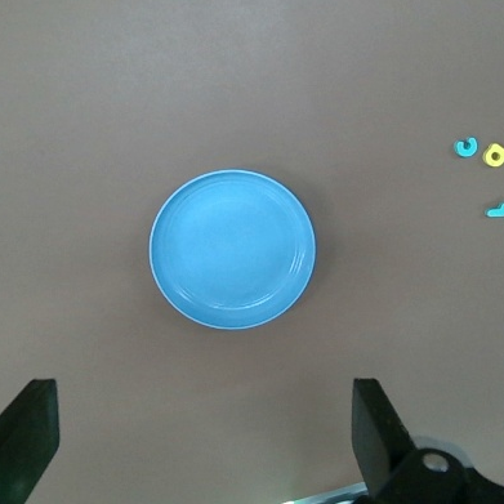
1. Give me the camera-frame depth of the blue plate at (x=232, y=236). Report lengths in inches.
24.1 inches
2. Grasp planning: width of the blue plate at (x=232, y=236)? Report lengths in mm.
197 millimeters
